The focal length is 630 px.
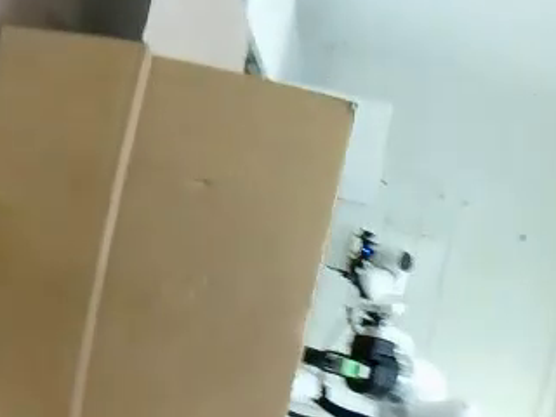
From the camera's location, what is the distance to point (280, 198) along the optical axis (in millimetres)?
360

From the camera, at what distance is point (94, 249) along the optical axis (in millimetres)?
354

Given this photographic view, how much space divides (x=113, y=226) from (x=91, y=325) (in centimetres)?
6.0

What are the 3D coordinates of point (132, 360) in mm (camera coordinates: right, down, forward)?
(-85, 88, 354)

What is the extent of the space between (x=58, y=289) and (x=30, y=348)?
0.041m

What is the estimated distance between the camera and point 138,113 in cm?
35.7

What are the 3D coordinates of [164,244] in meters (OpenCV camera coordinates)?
(-0.065, 0.020, 0.357)

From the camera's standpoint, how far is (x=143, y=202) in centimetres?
35.7

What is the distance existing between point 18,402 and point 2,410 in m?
0.013

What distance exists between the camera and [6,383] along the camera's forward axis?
351 millimetres

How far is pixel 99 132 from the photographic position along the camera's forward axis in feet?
1.165

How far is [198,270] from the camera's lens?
357 mm

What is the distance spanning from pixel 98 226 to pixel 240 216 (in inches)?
3.25

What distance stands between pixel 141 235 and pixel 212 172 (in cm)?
5.4

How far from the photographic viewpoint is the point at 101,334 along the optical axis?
35.4 centimetres

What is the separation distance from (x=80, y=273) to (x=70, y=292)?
0.013 meters

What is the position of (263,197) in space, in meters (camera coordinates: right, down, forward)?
(-0.008, -0.007, 0.359)

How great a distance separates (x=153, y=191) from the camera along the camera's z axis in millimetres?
357
